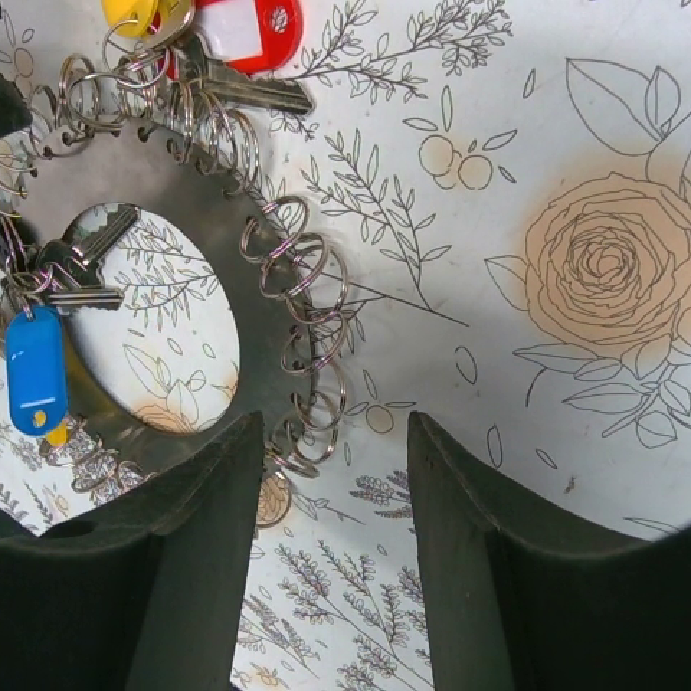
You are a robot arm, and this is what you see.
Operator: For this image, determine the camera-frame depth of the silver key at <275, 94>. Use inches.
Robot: Measured from the camera, the silver key at <275, 94> is 5.9 inches away.
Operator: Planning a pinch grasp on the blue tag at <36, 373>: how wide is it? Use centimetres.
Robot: The real width of the blue tag at <36, 373> is roughly 2.0 centimetres.
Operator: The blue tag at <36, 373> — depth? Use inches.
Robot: The blue tag at <36, 373> has a depth from the camera of 8.2 inches.
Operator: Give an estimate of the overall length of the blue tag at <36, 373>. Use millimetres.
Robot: The estimated length of the blue tag at <36, 373> is 43 millimetres.
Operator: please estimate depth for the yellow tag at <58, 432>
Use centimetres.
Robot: The camera is separated from the yellow tag at <58, 432> by 21.9 centimetres.
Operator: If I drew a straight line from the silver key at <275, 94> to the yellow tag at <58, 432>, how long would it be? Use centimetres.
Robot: The yellow tag at <58, 432> lies at a distance from the silver key at <275, 94> of about 15.2 centimetres.
